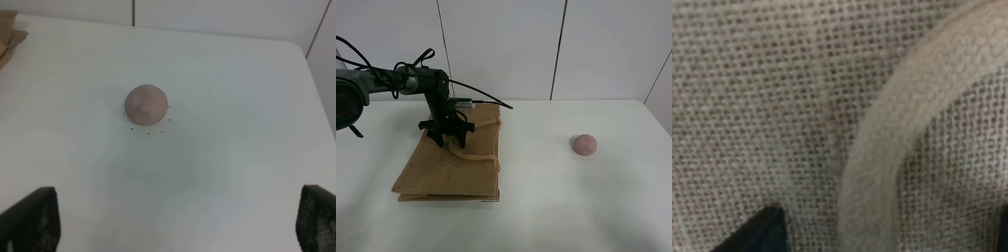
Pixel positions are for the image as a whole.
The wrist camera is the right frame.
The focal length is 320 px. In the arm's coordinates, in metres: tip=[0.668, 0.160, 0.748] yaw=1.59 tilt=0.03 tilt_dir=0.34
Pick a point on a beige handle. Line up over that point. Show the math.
Beige handle: pixel (881, 149)
Spot straight below the gripper: (892, 230)
Offset right in the image ~ -0.005 m
Offset up in the image ~ 0.032 m
Image right, in the arm's axes = (cos(yaw), sin(yaw)) = (cos(1.59), sin(1.59)) = (-0.019, 1.000)
Image up, in the arm's axes = (-sin(yaw), cos(yaw)) = (-1.000, -0.019)
Move = offset right * image right + offset up * image up = -0.005 * (-0.019, 1.000) + 0.032 * (-1.000, -0.019) = (-0.032, -0.006) m
New position = tip + move = (0.668, 0.160) + (-0.032, -0.006) = (0.636, 0.154) m
Distance to move = sqrt((-0.032)**2 + (-0.006)**2) = 0.033 m
Lined up before moving (within 0.02 m)? 0.033 >= 0.02, so no
